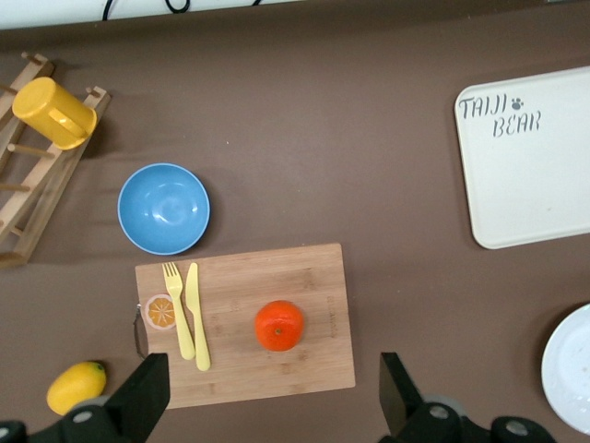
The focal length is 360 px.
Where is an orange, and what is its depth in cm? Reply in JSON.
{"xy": [278, 325], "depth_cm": 51.6}
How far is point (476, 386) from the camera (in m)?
0.596
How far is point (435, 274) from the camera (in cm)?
58.8
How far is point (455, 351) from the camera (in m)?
0.593
